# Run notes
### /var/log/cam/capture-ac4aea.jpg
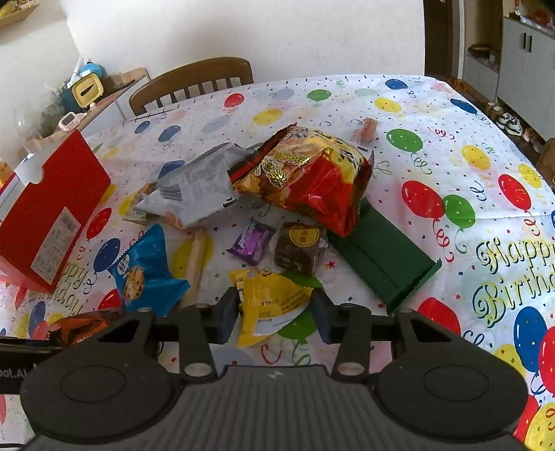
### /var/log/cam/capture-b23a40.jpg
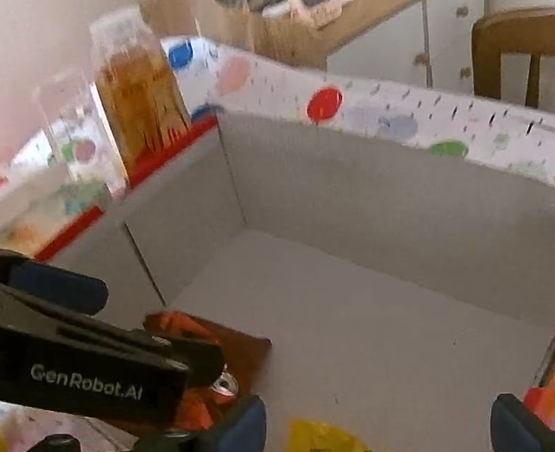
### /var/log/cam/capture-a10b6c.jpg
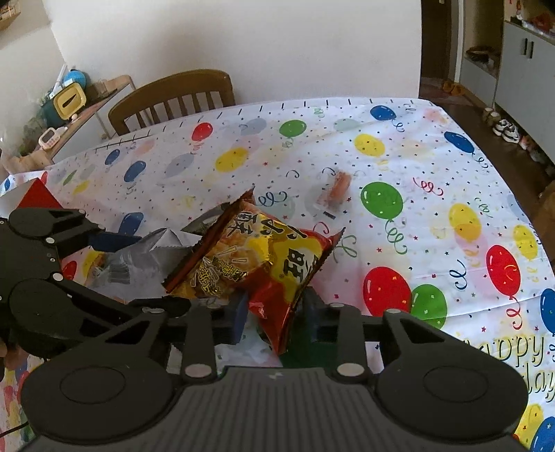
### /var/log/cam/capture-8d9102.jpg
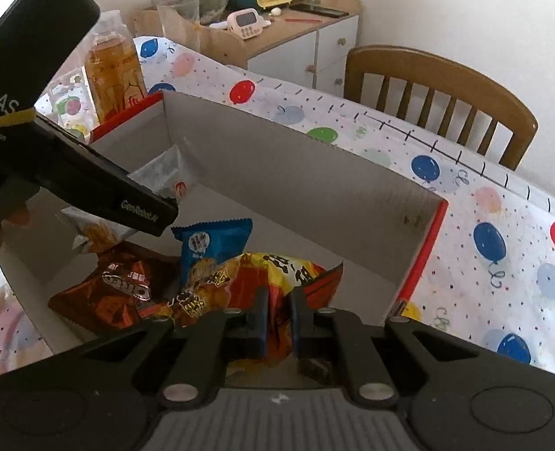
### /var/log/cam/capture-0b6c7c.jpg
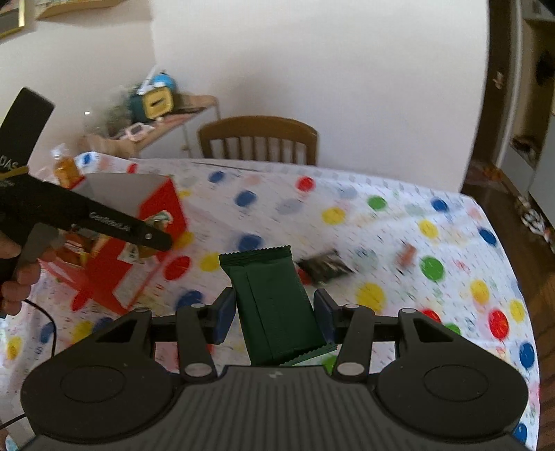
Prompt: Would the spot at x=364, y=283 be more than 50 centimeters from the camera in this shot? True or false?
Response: false

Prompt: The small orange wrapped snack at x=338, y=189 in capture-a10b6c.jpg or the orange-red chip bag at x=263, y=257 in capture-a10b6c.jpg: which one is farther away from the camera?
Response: The small orange wrapped snack lies farther out.

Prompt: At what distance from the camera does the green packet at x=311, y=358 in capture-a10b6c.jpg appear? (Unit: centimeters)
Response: 15.2 centimeters or so.

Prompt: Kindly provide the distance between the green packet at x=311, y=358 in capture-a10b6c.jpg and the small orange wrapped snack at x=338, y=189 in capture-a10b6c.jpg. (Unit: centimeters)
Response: Roughly 16.3 centimeters in a straight line.

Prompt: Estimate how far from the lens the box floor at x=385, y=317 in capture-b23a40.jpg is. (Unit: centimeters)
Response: Maybe 33.2 centimeters.

